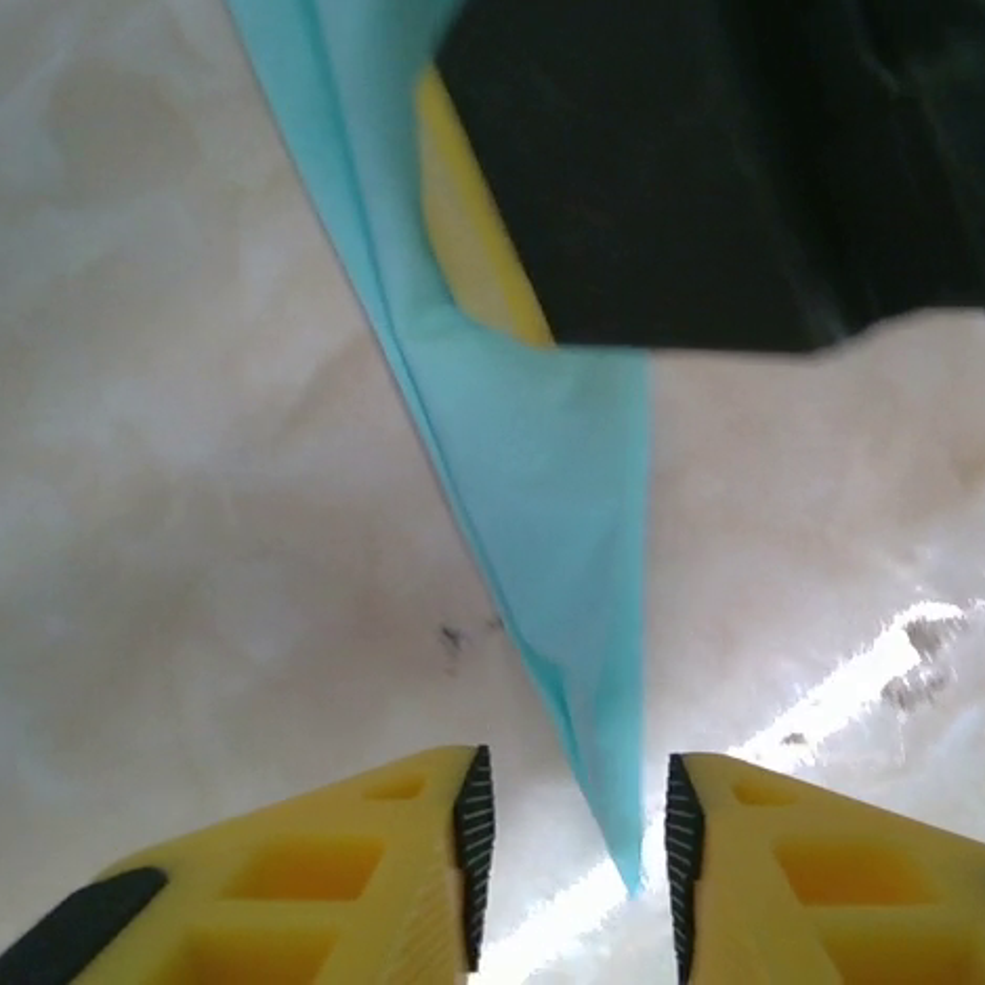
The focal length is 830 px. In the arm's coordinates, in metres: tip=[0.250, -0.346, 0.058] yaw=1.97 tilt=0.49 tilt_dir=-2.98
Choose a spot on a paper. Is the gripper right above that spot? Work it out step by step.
Paper: at (555, 503)
Spot straight below the gripper: (547, 696)
Gap right in the picture: about 0.001 m
Gap up in the picture: about 0.033 m
Picture right, in the arm's axes = (cos(yaw), sin(yaw)) = (cos(1.97), sin(1.97)) = (-0.389, 0.921)
Picture up, in the arm's axes = (-sin(yaw), cos(yaw)) = (-0.921, -0.389)
Move = gap right * picture right + gap up * picture up = 0.001 * (-0.389, 0.921) + 0.033 * (-0.921, -0.389) = (-0.031, -0.012) m
New position = tip + move = (0.250, -0.346) + (-0.031, -0.012) = (0.219, -0.358) m
Distance to move = sqrt((-0.031)^2 + (-0.012)^2) = 0.033 m
Lined up (within 0.02 m)? 0.033 >= 0.02, so no
